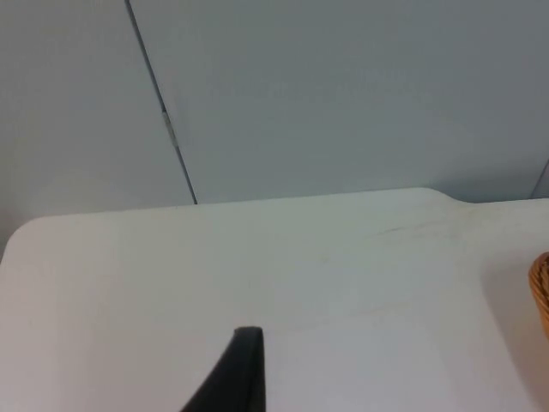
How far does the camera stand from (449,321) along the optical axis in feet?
1.64

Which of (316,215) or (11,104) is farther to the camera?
(316,215)

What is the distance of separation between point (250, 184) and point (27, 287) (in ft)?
0.84

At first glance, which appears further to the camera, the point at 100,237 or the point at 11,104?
the point at 100,237

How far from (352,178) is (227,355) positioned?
499 millimetres

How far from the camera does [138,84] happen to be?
46.1cm

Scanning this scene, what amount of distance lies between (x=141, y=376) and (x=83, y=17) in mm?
308

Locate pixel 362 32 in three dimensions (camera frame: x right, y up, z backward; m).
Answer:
(0.069, 0.149, -0.430)

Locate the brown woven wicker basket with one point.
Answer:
(541, 287)

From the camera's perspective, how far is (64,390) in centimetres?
47.9

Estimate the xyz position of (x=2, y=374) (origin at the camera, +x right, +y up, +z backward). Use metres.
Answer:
(-0.256, -0.148, -0.492)

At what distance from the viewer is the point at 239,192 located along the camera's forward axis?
0.59 meters

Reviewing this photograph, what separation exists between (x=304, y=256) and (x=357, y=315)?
0.09 m

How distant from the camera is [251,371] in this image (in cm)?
9.3

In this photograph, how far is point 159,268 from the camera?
0.56 metres

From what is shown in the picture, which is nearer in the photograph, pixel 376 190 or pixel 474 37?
pixel 474 37

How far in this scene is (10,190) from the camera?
1.864ft

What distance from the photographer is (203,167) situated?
55.7 centimetres
